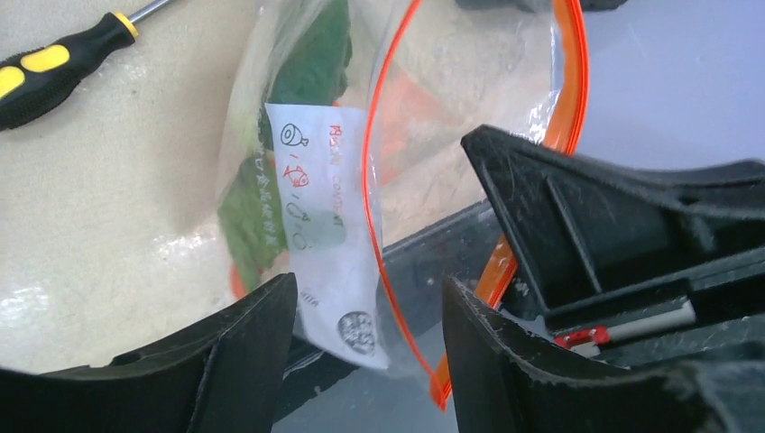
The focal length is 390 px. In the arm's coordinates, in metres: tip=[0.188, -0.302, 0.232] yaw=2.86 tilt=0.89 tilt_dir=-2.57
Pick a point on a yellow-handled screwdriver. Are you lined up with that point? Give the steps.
Yellow-handled screwdriver: pixel (43, 72)
Where the gripper would land if it went straight down: (204, 202)
Offset right in the picture ≈ -0.087 m
Offset up in the picture ≈ 0.089 m
Picture right, in the arm's axes = (cos(yaw), sin(yaw)) = (cos(2.86), sin(2.86)) = (-0.961, 0.278)
Picture up, in the arm's axes = (-sin(yaw), cos(yaw)) = (-0.278, -0.961)
Move = offset right · picture right + offset up · picture up = -0.087 · (-0.961, 0.278) + 0.089 · (-0.278, -0.961) = (0.059, -0.110) m
Goal = tip + move = (0.188, -0.302) + (0.059, -0.110) = (0.247, -0.412) m
Distance to move = √(0.059² + (-0.110)²) = 0.125 m
Lined up (within 0.02 m)? 0.125 ≥ 0.02, so no
